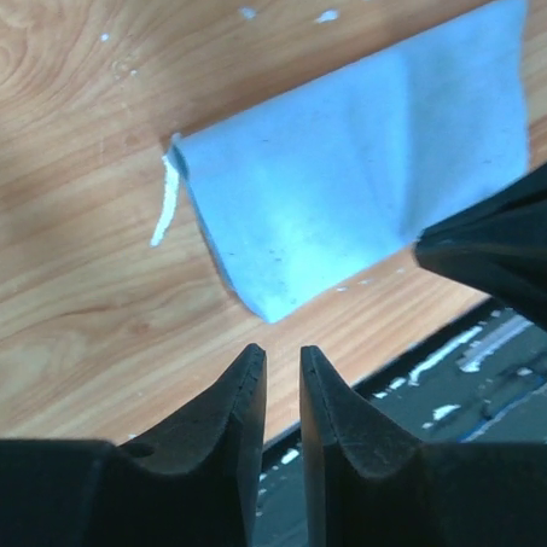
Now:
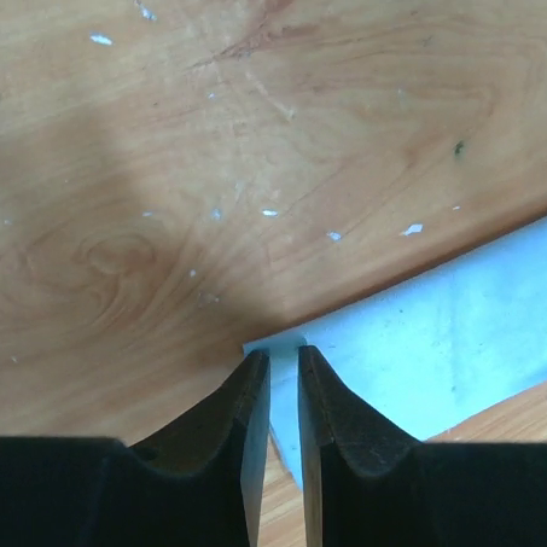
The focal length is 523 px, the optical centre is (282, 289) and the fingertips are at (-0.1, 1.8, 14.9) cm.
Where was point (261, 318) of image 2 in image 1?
[182, 101]
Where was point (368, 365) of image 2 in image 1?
[298, 169]
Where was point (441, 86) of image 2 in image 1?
out of view
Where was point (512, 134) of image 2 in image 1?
out of view
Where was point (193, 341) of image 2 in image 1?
[114, 120]
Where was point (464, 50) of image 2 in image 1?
out of view
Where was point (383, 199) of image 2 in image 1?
out of view
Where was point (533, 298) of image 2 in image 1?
[457, 113]
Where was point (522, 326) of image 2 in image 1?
[450, 143]
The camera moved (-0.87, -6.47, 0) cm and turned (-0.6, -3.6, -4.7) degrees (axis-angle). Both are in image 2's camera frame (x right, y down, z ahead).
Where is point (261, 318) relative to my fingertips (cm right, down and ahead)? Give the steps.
Same point in image 1: (182, 101)
Lens distortion: small
Corrected for the turn = (182, 101) rotated by (0.6, 3.6, 4.7) degrees = (231, 90)
Disparity in y = 90 - 318 = -228 px
Pixels from centre = 90 - 289 = -199 px
Depth = (focal length * move down - pixels from centre * move ahead) / disparity = (523 * (-6.47) - (-199) * 0) / (-228) = (-3383.81 - 0) / (-228) = -3383.81 / (-228) = 14.8 cm
Right of the camera = (x - centre x) * depth / focal length = (261 - 282) * 14.8 / 523 = -0.6 cm
Down from the camera = (y - centre y) * depth / focal length = (318 - 289) * 14.8 / 523 = 0.8 cm
From the fingertips = (right, down, depth) - fingertips = (-0.6, 0.8, 14.8) - (-0.1, 1.8, 14.9) = (-0.5, -1.0, -0.1) cm
Is that point where the fingertips would close? maybe
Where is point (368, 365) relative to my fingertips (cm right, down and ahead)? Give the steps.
Same point in image 1: (298, 169)
Lens distortion: small
Corrected for the turn = (298, 169) rotated by (0.6, 3.6, 4.7) degrees = (341, 166)
Disparity in y = 166 - 365 = -199 px
Pixels from centre = 166 - 289 = -123 px
Depth = (focal length * move down - pixels from centre * move ahead) / disparity = (523 * (-6.47) - (-123) * 0) / (-199) = (-3383.81 - 0) / (-199) = -3383.81 / (-199) = 17.0 cm
Right of the camera = (x - centre x) * depth / focal length = (368 - 282) * 17.0 / 523 = 2.8 cm
Down from the camera = (y - centre y) * depth / focal length = (365 - 289) * 17.0 / 523 = 2.5 cm
From the fingertips = (right, down, depth) - fingertips = (2.8, 2.5, 17.0) - (-0.1, 1.8, 14.9) = (2.9, 0.7, 2.1) cm
Is that point where the fingertips would close? no
